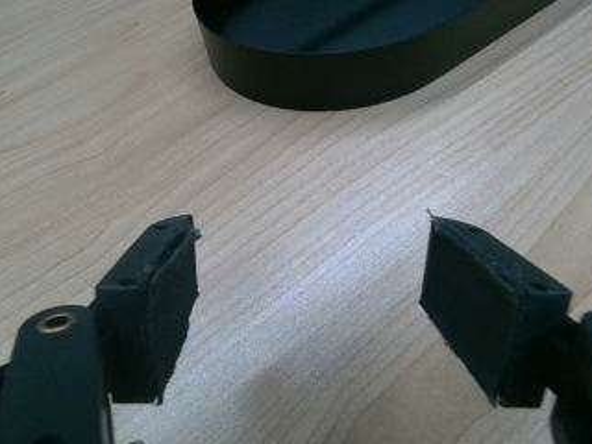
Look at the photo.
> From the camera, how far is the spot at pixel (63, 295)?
Estimated at 6.0 inches.
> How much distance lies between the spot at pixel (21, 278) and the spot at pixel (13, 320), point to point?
Estimated: 0.7 inches.
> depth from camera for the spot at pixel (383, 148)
7.0 inches from the camera.
